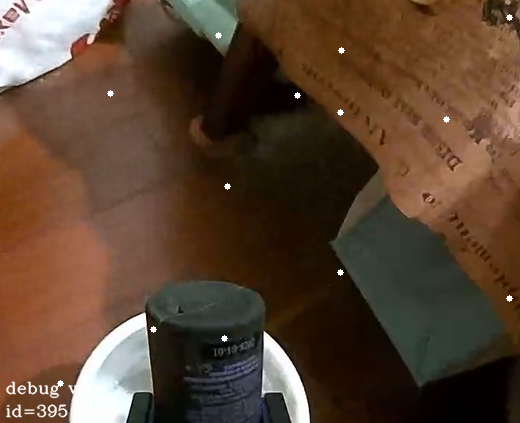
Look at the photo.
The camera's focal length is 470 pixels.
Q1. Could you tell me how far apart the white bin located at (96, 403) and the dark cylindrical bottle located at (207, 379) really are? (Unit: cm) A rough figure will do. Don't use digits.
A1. Twenty-eight centimetres

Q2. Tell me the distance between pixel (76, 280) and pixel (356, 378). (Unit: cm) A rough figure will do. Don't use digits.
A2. Thirty-seven centimetres

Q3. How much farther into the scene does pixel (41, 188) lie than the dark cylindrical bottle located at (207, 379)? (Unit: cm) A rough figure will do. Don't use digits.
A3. Forty-seven centimetres

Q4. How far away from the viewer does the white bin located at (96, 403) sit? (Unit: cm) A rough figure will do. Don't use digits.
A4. Thirty-two centimetres

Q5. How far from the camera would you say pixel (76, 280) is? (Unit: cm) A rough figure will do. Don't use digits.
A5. Fifty-one centimetres

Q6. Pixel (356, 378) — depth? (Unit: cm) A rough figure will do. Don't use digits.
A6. Fifty-seven centimetres

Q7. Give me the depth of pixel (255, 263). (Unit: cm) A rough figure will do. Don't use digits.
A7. Sixty centimetres

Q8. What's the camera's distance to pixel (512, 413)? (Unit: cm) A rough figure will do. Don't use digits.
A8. Fifty-eight centimetres

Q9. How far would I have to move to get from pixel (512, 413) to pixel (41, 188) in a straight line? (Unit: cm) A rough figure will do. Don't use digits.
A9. Seventy-four centimetres

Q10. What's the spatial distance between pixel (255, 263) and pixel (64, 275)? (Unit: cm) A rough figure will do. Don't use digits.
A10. Twenty-four centimetres

